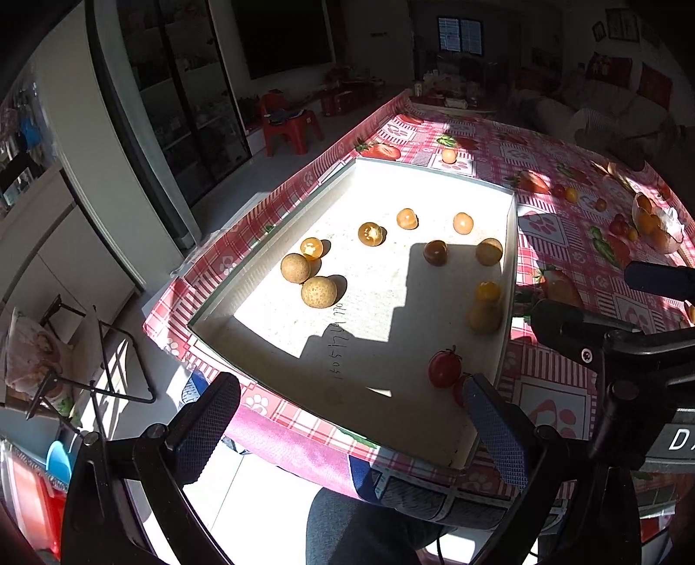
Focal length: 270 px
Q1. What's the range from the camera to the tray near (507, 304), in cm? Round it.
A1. It's 17 cm away.

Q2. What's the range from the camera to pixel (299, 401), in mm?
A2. 165 mm or so.

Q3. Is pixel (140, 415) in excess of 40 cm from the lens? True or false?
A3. true

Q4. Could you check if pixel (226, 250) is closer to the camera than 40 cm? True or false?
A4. true

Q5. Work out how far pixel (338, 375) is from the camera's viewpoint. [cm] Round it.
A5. 18 cm or so.

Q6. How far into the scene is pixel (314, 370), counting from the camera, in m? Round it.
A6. 0.18 m, roughly.

